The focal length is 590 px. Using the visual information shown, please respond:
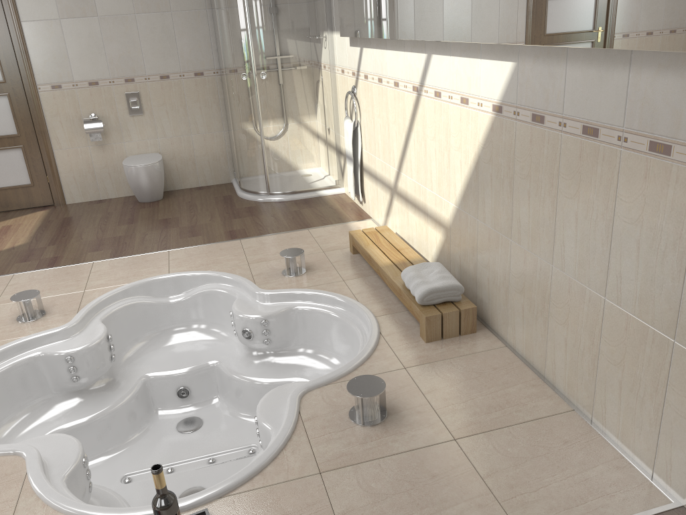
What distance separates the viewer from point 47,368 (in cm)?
307

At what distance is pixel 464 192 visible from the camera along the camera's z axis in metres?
2.90

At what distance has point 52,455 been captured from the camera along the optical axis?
2281 millimetres

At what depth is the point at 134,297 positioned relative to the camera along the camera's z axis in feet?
11.9

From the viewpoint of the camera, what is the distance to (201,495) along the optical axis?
194 centimetres

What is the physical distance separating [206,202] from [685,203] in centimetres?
424

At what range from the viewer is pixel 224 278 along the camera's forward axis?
11.9 ft

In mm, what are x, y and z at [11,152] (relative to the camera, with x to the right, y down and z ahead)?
(-2927, -926, 5250)

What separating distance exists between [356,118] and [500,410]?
2.68 metres

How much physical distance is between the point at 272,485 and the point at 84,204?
14.0ft

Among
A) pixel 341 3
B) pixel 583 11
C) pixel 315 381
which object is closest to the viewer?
pixel 583 11

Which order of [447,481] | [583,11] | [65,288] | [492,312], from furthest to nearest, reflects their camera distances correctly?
[65,288]
[492,312]
[447,481]
[583,11]

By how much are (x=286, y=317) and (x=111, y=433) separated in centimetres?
111

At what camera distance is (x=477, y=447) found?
82.4 inches

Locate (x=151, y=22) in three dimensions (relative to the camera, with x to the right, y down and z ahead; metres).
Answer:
(-1.67, -2.04, 5.16)

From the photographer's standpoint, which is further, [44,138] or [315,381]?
[44,138]

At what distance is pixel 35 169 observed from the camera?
5.33m

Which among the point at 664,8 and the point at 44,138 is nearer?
the point at 664,8

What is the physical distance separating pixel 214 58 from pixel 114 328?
116 inches

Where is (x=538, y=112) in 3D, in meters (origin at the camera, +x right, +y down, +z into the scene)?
(0.72, -0.53, 2.19)

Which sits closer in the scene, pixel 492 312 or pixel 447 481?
pixel 447 481

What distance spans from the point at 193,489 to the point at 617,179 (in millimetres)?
2324

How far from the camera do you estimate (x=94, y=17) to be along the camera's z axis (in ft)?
16.5
